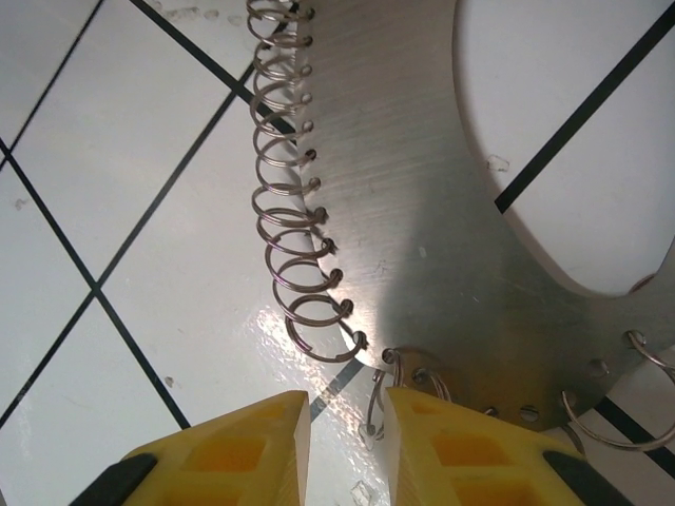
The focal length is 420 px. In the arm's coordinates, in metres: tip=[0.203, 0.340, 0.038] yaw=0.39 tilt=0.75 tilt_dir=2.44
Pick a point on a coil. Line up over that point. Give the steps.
Coil: pixel (275, 20)
Where the gripper would land: (383, 394)
Error right in the image ≈ -0.033 m
Error up in the image ≈ 0.128 m
Image right, in the arm's axes = (cos(yaw), sin(yaw)) = (cos(0.39), sin(0.39)) = (0.925, 0.380)
Image up, in the arm's axes = (-sin(yaw), cos(yaw)) = (-0.380, 0.925)
Move = error right × image right + error up × image up = -0.033 × (0.925, 0.380) + 0.128 × (-0.380, 0.925) = (-0.079, 0.106) m
Goal = tip + move = (0.203, 0.340) + (-0.079, 0.106) = (0.124, 0.446) m
Length of the move = √((-0.079)² + 0.106²) = 0.132 m
Lined up before the move (within 0.02 m)? 0.132 ≥ 0.02, so no
